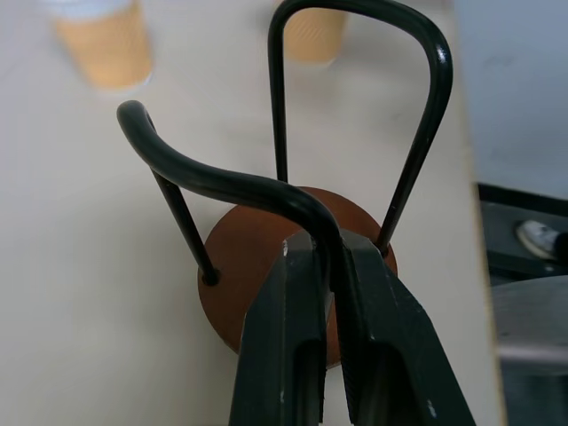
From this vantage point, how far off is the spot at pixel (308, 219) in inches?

2.9 inches

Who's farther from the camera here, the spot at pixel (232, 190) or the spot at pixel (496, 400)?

the spot at pixel (496, 400)

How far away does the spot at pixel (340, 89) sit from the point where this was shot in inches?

11.7 inches

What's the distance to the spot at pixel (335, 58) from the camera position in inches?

12.5 inches

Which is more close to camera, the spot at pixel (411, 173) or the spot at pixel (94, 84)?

the spot at pixel (411, 173)

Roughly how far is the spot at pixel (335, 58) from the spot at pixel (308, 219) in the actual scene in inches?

11.3 inches

